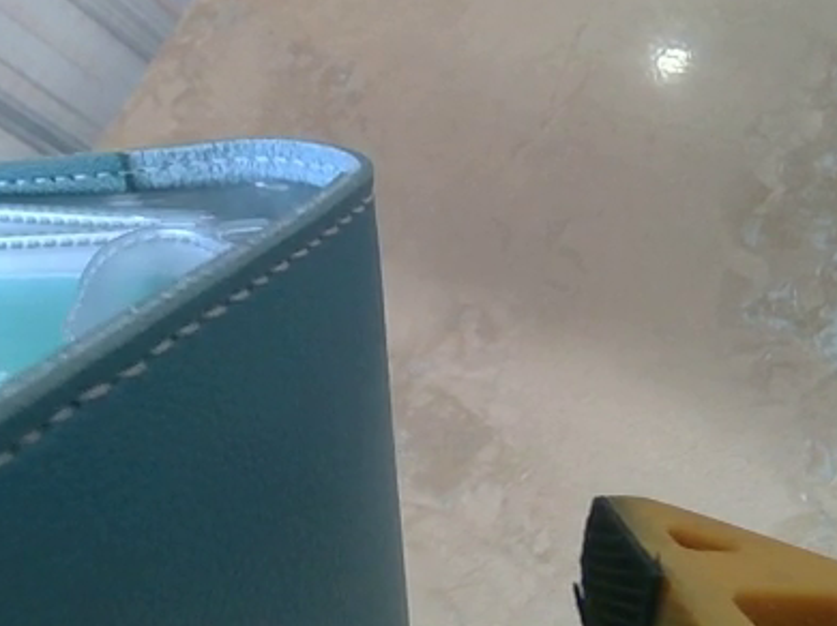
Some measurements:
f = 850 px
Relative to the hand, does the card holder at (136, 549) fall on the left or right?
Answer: Left.
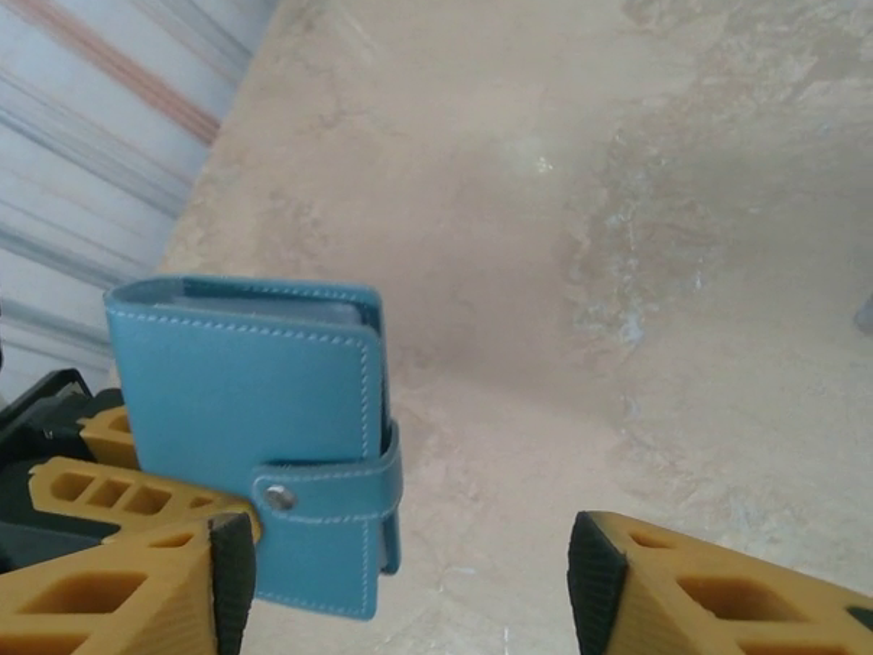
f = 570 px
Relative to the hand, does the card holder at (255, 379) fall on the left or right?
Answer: Left.
